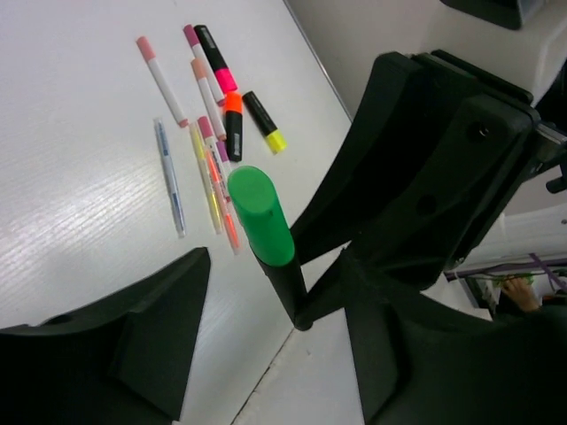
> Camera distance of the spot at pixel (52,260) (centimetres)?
About 32.4cm.
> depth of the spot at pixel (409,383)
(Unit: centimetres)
Somewhere near 6.3cm.
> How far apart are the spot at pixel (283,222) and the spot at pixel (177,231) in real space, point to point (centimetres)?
roughly 32.3cm
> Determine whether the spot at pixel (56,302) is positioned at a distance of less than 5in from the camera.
Nope.
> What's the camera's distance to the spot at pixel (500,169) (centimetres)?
Maybe 12.7cm.
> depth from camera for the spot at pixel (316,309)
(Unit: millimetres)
Roughly 163mm.
